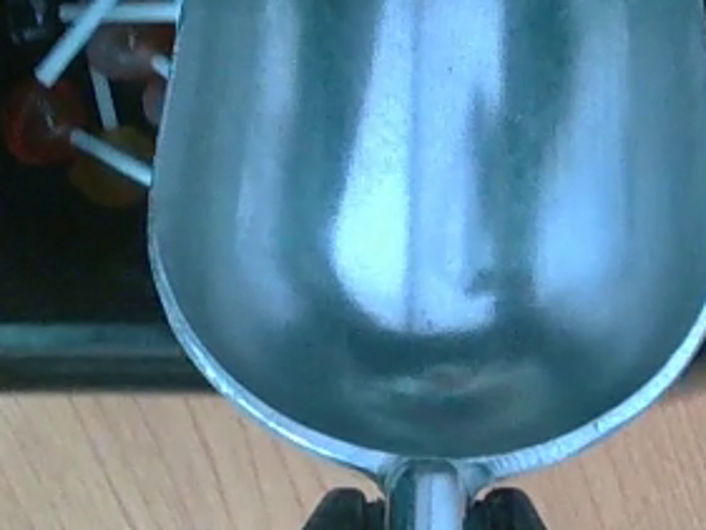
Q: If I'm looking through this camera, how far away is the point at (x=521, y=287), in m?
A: 0.101 meters
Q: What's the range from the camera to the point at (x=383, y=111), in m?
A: 0.112 meters
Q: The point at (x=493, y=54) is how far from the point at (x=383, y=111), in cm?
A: 1.5 centimeters
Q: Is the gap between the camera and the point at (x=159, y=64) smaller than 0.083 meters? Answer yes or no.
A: no
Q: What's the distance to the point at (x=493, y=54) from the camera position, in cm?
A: 11.4 centimeters
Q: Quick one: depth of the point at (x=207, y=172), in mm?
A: 105 millimeters
